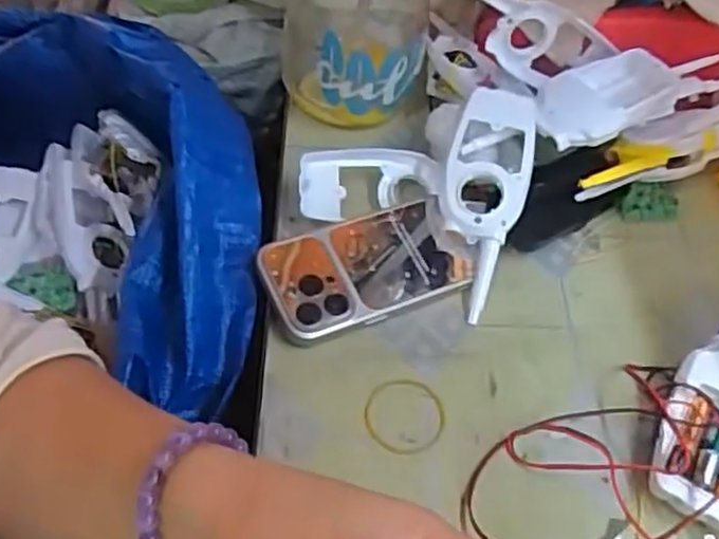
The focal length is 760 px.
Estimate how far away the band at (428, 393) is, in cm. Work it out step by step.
Edges: (363, 416), (445, 416)
Actual size ≈ 4.9 cm
Size in the image = 445 − 363 = 82 px
Distance from the camera = focal length × actual size / size in the image = 760 × 4.9 / 82 = 45.4 cm
